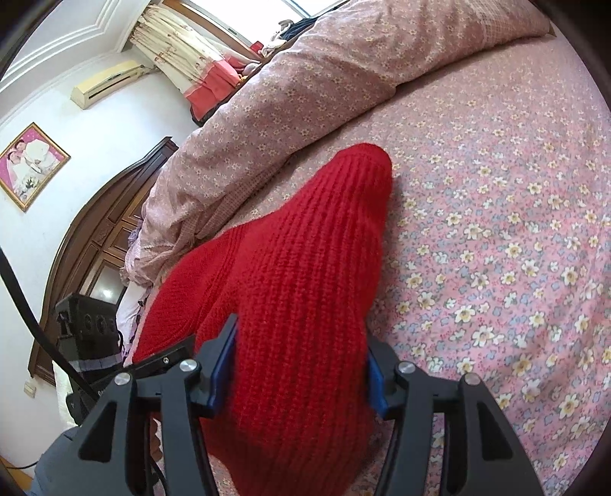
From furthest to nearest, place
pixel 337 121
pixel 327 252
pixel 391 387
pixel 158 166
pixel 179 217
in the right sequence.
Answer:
1. pixel 158 166
2. pixel 179 217
3. pixel 337 121
4. pixel 327 252
5. pixel 391 387

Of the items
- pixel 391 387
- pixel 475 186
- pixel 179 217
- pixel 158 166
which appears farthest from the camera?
pixel 158 166

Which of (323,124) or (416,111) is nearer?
(416,111)

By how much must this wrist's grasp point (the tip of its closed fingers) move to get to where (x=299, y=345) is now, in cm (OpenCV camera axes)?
(0.1, -0.5, -4.6)

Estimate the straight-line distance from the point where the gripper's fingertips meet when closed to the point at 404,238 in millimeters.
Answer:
100

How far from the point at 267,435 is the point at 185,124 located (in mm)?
2604

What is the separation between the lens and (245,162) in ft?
1.168

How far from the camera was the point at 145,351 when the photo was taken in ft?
0.585

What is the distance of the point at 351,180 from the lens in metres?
0.137

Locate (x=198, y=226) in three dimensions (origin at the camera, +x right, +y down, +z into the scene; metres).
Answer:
(-0.212, -0.076, 0.478)

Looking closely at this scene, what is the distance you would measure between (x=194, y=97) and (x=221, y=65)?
485mm

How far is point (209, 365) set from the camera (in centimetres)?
7.6

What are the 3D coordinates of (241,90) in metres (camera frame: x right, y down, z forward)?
(-0.092, -0.292, 0.316)

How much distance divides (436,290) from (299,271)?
90 mm

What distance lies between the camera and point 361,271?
0.106 meters

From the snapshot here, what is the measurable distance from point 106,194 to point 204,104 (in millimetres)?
1368

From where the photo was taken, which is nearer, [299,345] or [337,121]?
[299,345]

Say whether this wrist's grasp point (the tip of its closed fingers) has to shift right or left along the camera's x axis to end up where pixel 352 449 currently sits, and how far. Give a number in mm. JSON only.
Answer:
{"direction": "right", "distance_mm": 21}

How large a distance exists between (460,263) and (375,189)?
0.238ft

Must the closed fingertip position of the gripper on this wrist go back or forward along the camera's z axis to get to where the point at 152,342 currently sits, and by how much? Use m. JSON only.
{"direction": "forward", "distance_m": 0.056}

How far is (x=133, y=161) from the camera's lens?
145.6 centimetres

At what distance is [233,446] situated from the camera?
71 millimetres

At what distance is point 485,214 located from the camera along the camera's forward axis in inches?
4.57

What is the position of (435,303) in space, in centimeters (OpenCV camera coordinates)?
(8.4, 2.5, 12.2)

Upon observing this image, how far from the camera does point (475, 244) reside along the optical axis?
0.378 feet

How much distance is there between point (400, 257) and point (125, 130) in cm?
230.5

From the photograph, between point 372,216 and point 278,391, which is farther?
point 372,216
